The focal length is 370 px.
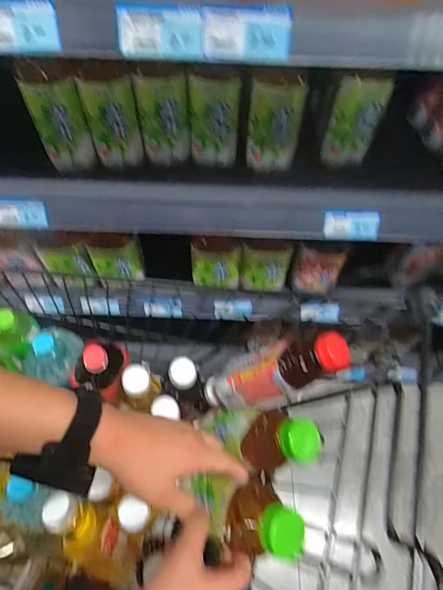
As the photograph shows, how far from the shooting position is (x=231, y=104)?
0.47 m

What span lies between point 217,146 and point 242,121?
0.159ft

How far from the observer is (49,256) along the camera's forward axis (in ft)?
2.21

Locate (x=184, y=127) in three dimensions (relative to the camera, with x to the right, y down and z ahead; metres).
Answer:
(-0.051, -0.233, 0.520)

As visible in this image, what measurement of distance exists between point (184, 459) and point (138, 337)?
50.1cm

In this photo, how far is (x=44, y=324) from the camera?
61.5 centimetres

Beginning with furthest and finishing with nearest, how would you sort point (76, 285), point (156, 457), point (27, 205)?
point (76, 285) → point (27, 205) → point (156, 457)

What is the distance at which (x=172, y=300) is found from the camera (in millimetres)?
780

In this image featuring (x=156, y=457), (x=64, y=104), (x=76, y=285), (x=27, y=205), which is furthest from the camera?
(x=76, y=285)

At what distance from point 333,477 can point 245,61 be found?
0.40 meters

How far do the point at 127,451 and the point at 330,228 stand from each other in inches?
16.67

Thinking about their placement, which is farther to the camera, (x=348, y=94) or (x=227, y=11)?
(x=348, y=94)

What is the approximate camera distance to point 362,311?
818 millimetres

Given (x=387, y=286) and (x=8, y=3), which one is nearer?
(x=8, y=3)

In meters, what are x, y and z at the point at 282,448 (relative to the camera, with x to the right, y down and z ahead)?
(0.061, 0.154, 0.374)

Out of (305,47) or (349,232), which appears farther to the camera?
(349,232)

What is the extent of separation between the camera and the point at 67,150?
53.0 centimetres

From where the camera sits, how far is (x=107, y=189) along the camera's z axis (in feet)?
1.84

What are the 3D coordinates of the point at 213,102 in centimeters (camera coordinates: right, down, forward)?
(-1.0, -24.9, 48.3)

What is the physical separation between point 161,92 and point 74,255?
331 millimetres

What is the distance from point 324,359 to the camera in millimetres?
426

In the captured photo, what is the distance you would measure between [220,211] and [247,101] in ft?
0.49

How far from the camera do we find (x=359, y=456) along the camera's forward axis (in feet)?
1.08
